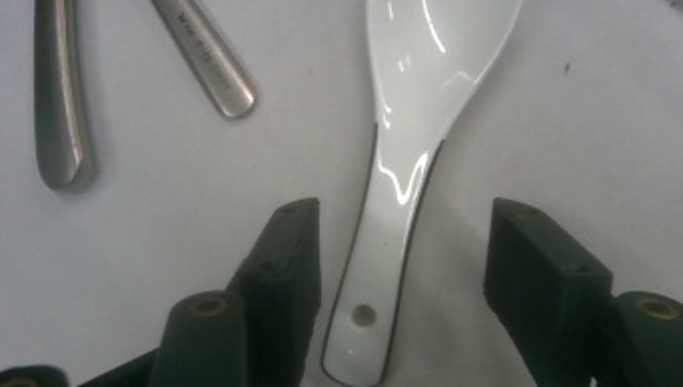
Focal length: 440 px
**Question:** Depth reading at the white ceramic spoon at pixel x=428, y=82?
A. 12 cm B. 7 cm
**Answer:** A.

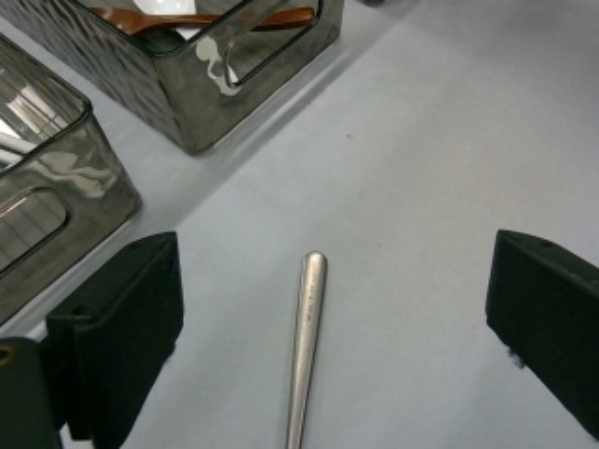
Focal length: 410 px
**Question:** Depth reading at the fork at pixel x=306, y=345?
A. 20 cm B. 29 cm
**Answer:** A.

